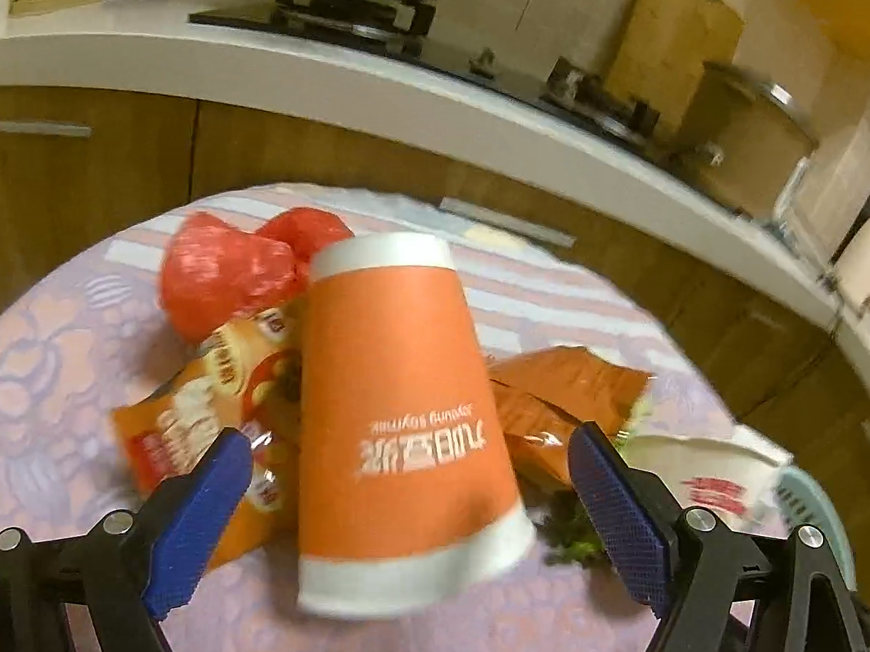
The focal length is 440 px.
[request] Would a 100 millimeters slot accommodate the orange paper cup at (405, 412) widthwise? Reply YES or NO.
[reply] YES
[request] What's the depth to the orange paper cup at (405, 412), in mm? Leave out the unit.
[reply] 123
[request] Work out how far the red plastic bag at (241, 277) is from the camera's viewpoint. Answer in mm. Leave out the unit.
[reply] 159
